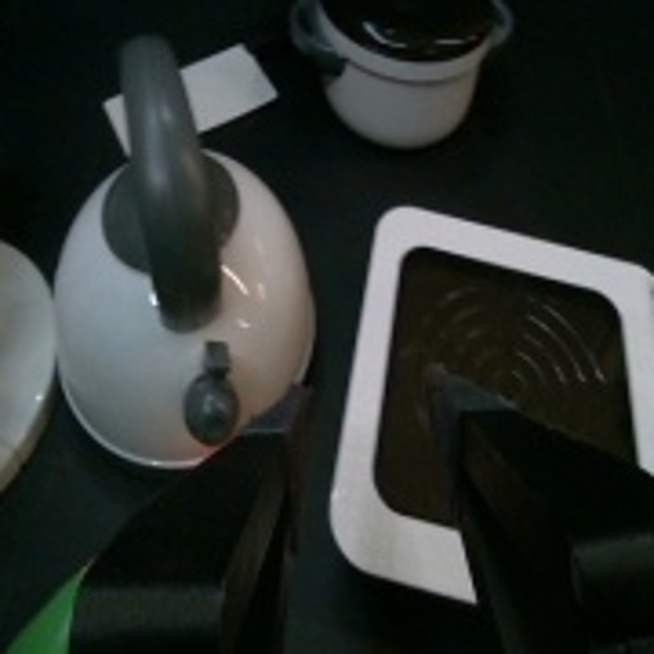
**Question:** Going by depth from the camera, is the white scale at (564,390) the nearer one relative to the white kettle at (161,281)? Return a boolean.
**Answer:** False

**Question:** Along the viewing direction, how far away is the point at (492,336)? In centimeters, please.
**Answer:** 27.9 cm

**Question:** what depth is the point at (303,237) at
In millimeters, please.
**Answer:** 347 mm

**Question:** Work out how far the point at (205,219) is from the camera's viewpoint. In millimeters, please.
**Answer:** 207 mm

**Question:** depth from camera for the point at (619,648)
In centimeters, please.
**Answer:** 7.0 cm

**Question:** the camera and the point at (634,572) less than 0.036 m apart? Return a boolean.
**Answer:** False

